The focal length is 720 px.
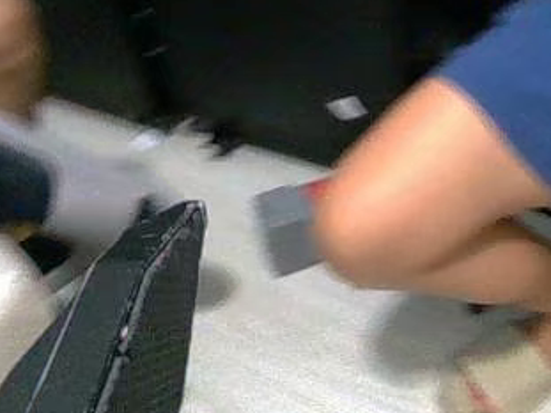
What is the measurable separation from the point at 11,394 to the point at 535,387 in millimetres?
911

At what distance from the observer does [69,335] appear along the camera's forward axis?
8.6 centimetres

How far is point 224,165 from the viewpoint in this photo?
51.45 inches

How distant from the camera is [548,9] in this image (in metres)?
0.615

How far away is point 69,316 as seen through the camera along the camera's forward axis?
0.296 feet

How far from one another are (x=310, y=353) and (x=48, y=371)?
0.955 meters

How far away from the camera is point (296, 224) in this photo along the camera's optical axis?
1.048m

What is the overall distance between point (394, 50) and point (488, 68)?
327 mm

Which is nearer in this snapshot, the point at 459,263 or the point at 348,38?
the point at 459,263

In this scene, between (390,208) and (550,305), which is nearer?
(390,208)

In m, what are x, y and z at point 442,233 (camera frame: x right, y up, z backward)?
(0.147, -0.023, -0.635)

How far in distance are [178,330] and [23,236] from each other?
805 millimetres

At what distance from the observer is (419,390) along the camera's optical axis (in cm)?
94.8

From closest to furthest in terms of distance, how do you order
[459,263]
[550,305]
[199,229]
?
[199,229]
[459,263]
[550,305]

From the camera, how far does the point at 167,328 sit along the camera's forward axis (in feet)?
0.312

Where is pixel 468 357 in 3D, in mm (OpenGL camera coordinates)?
(240, -185, -901)

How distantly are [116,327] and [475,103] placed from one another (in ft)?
1.859

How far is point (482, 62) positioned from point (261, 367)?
56.3cm

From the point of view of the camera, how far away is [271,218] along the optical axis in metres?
1.041

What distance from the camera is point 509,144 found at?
609 mm

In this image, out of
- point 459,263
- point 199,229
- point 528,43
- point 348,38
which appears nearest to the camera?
point 199,229

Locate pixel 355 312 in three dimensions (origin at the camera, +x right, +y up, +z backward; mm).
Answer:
(115, -149, -1046)

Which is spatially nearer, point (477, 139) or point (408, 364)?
point (477, 139)
